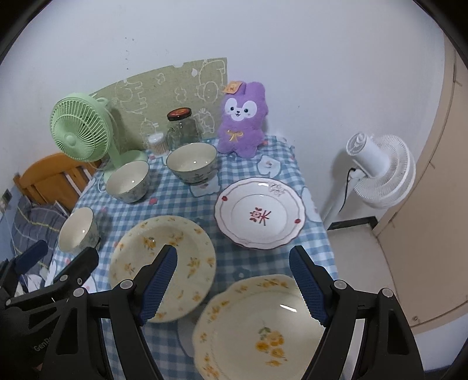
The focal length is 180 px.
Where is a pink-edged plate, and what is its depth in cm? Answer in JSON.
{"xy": [259, 212], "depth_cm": 37.1}
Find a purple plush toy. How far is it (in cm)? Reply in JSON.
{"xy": [241, 134], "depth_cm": 46.5}
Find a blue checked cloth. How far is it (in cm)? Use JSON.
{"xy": [168, 197], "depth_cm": 42.8}
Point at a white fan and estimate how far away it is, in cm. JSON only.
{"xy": [384, 177], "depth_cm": 44.5}
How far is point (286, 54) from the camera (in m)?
0.38
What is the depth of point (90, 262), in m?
0.10
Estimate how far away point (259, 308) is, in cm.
23.7
